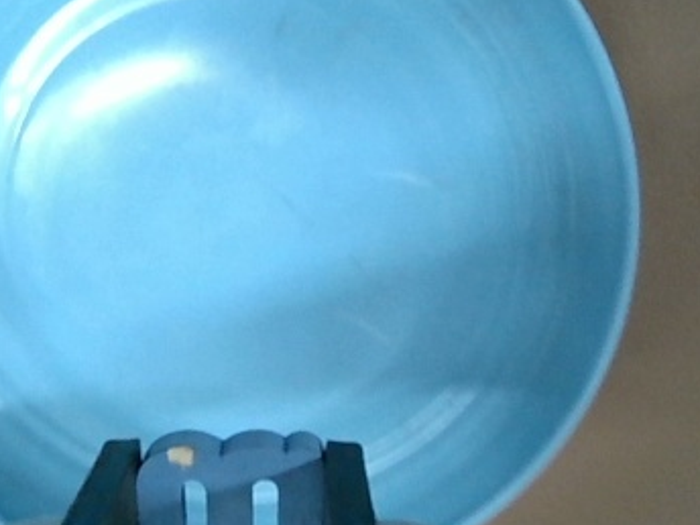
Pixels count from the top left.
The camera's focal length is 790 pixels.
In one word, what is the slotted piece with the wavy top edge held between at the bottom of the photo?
Jaws
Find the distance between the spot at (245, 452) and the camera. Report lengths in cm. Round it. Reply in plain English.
Maybe 15 centimeters.
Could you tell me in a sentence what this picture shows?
A gripper's dark jaws hold a blue-grey piece with a bumpy top edge and slots over a shiny, round light blue dish on a brown surface.
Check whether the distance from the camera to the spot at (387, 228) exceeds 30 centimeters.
No.
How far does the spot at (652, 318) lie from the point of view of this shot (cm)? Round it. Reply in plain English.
Around 22 centimeters.
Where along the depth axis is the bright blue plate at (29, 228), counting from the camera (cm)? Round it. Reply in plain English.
20 centimeters or so.
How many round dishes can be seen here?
Just one
